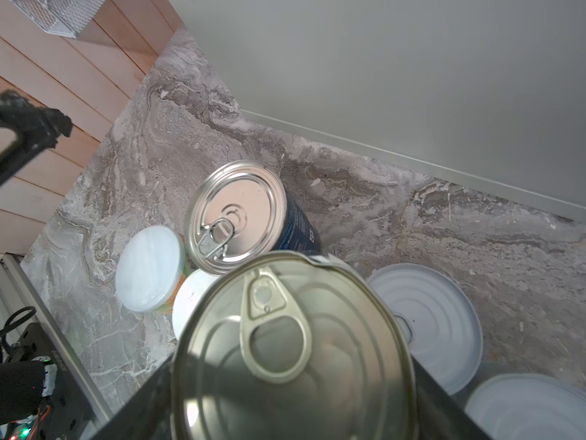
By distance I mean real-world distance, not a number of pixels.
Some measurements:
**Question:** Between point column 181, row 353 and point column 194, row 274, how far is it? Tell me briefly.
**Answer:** Around 14.9 centimeters, point to point.

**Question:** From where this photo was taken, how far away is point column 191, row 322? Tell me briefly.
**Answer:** Around 8.0 centimeters.

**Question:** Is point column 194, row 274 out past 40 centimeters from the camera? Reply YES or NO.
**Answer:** NO

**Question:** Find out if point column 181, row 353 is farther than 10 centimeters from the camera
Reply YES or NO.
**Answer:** NO

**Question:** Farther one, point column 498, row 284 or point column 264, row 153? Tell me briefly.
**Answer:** Point column 264, row 153 is more distant.

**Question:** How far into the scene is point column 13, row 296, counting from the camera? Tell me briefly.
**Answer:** The depth is 42.1 centimeters.

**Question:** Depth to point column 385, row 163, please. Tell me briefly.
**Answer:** Around 27.1 centimeters.

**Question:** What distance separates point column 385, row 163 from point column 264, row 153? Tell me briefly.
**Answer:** My estimate is 15.7 centimeters.

